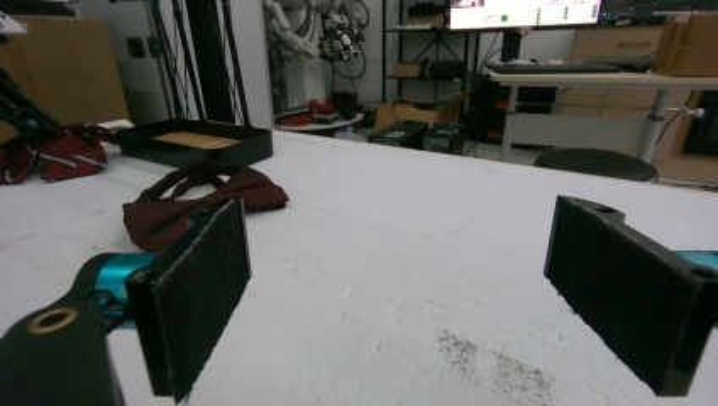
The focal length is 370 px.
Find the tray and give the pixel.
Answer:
(195,144)

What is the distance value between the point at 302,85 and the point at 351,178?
8.415ft

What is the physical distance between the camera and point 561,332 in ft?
0.590

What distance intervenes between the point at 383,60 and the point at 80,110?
220.6cm

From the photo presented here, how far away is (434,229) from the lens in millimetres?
279

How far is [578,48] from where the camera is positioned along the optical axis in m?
2.052

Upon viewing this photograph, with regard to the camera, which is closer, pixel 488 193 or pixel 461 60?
pixel 488 193

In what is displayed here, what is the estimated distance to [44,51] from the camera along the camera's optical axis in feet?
3.693

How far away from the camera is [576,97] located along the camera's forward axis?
2.199 meters

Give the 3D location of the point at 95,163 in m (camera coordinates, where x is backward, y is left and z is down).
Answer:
(-0.419, 0.302, -0.045)

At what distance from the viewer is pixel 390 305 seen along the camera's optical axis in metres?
0.200

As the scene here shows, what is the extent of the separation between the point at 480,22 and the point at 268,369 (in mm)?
1711

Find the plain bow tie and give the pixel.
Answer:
(204, 198)

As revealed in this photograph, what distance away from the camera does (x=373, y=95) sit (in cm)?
325.0

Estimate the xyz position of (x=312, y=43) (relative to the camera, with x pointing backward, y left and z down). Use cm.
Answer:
(-267.4, 33.6, -116.1)

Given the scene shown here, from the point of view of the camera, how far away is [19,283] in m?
0.225

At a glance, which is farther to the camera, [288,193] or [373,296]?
[288,193]

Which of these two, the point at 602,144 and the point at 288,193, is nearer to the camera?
the point at 288,193

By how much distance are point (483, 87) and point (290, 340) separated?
9.054ft
